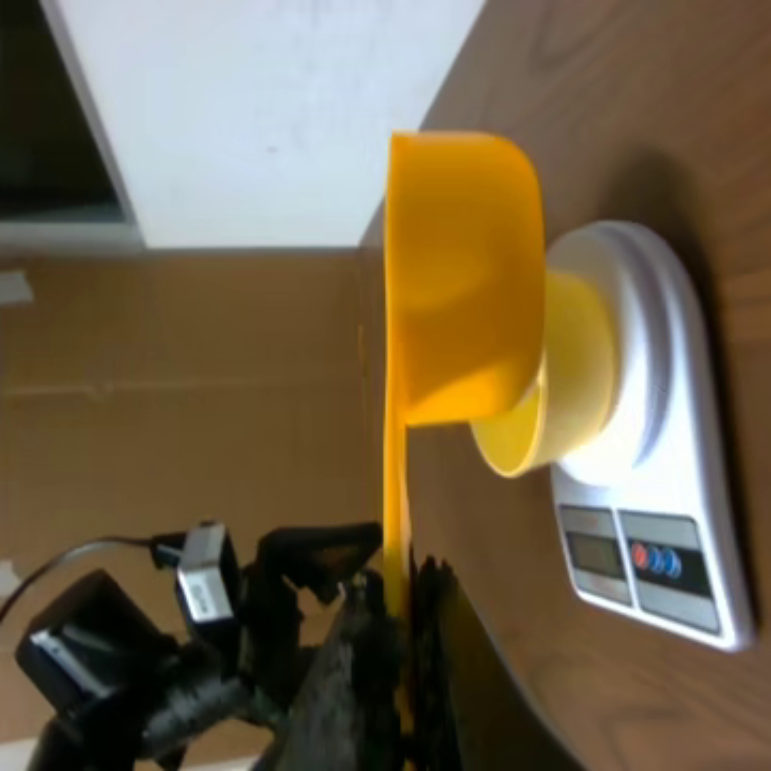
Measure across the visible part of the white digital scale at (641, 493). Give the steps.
Real span ≈ 21.5 cm
Opposite edges: (597, 223), (664, 628)
Apparent span = √((664 - 597)² + (628 - 223)²) = 411 px
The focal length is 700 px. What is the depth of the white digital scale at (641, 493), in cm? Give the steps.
Depth = focal length · real span / apparent span = 700 · 21.5 / 411 = 36.6 cm
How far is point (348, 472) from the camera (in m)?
1.144
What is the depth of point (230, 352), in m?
1.134
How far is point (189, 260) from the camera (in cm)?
114.1
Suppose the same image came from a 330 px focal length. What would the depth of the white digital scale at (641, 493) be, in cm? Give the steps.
Depth = focal length · real span / apparent span = 330 · 21.5 / 411 = 17.3 cm
